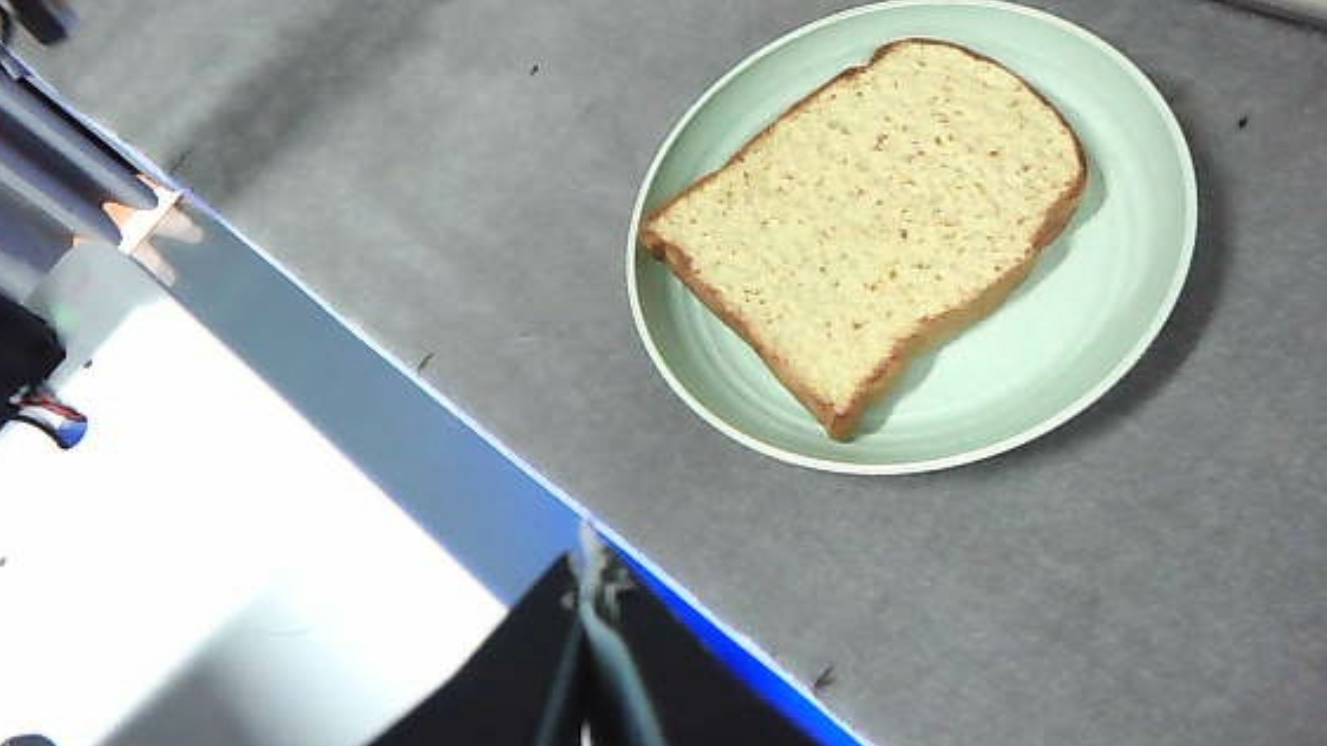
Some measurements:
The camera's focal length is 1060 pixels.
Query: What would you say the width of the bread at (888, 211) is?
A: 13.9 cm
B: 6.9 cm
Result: A: 13.9 cm
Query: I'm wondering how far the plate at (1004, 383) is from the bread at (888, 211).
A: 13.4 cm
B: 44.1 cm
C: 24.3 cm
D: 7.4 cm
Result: D: 7.4 cm
